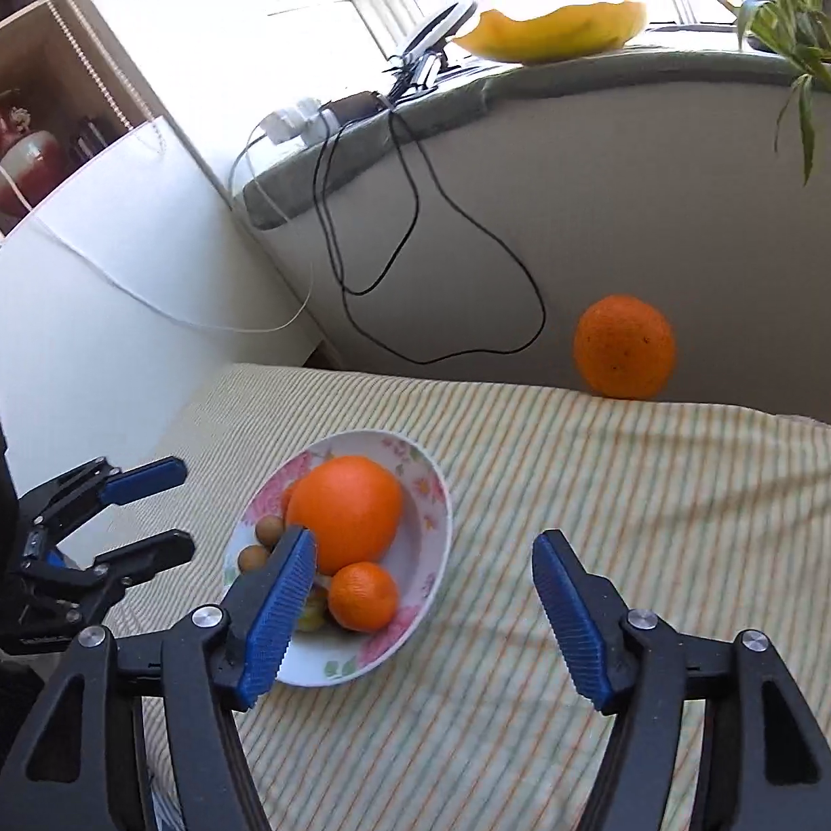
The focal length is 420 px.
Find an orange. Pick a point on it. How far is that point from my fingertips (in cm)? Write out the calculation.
Where the fingertips would meet: pixel (423, 544), depth ≈ 12.9 cm
Orange: pixel (348, 500), depth ≈ 22.6 cm
Forward = object depth - fingertip depth = 22.6 - 12.9 = 9.7 cm
Right of the fingertips ≈ -4.1 cm
Down from the fingertips ≈ 0.3 cm
Straight-line distance = √(forward² + right² + down²) = √(9.7² + (-4.1)² + 0.3²) = 10.5 cm
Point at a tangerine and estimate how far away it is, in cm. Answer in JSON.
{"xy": [363, 595], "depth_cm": 19.7}
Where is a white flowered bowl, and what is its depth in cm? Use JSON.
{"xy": [329, 656], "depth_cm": 20.1}
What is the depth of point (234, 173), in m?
0.522
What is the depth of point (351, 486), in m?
0.230
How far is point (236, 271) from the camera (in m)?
0.586
